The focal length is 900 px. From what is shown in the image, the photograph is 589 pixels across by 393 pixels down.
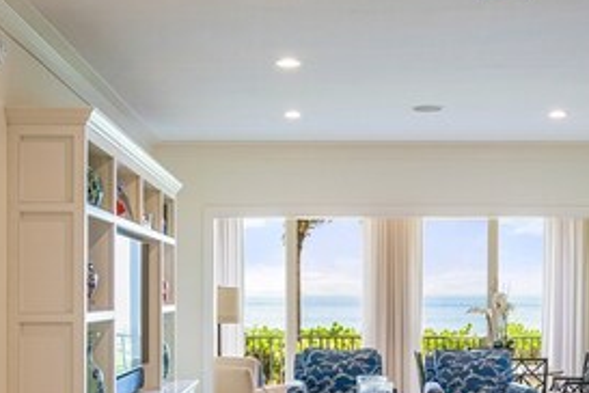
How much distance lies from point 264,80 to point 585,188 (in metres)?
3.55

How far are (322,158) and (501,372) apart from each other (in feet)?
8.02

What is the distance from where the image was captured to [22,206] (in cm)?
404

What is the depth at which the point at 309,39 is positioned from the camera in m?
4.60

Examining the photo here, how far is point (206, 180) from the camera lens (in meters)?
7.80

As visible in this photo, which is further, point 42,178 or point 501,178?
point 501,178

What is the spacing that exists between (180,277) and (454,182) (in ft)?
8.10

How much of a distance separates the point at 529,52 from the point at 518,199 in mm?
3023

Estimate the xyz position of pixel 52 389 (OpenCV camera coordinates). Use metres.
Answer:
(-1.07, 0.85, 3.93)

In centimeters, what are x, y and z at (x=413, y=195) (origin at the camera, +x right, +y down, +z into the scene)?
(101, 0, 773)

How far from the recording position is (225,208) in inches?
304

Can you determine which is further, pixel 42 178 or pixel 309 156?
pixel 309 156

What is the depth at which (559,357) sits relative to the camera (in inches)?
394

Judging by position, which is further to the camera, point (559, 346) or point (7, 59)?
point (559, 346)

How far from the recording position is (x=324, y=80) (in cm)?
547

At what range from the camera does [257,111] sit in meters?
6.43

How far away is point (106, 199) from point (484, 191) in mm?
4004

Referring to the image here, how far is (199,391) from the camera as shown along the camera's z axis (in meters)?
7.61

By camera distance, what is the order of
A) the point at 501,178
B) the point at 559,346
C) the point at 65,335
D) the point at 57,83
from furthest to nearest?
the point at 559,346 → the point at 501,178 → the point at 57,83 → the point at 65,335

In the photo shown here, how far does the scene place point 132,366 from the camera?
567 centimetres

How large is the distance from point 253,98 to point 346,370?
312 centimetres

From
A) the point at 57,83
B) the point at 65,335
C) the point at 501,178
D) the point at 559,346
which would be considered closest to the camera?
the point at 65,335

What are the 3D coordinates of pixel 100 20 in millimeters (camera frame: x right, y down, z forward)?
(-907, -813, 4343)
